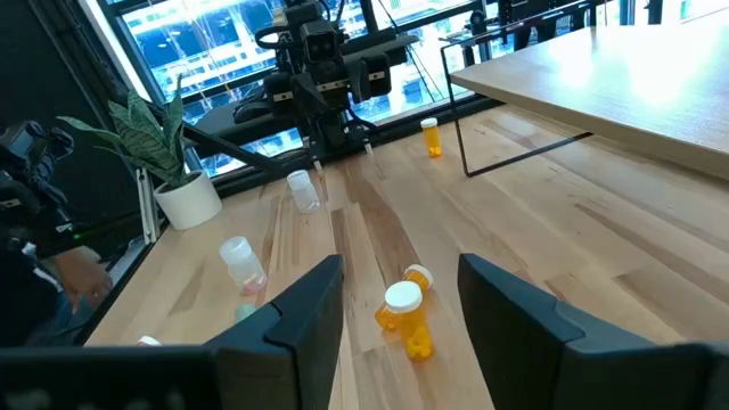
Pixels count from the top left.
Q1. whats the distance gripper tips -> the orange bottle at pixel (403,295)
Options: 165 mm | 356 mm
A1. 165 mm

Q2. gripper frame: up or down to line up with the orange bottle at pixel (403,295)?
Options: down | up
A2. down

